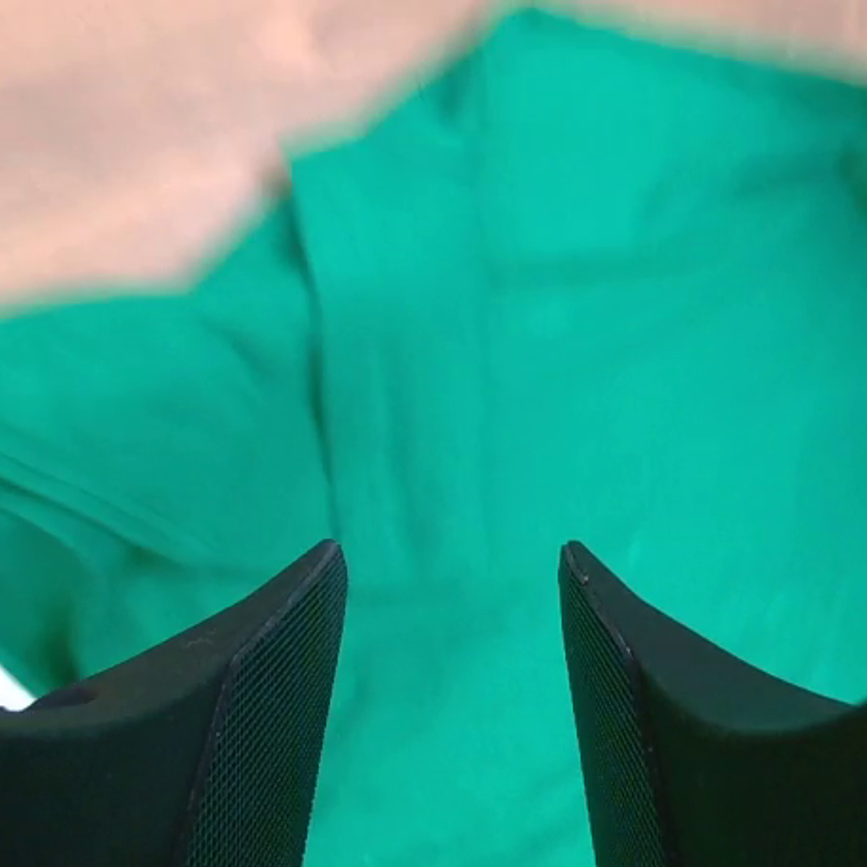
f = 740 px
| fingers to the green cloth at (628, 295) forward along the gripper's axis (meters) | 0.199 |
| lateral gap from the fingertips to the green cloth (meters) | 0.076 to the right |
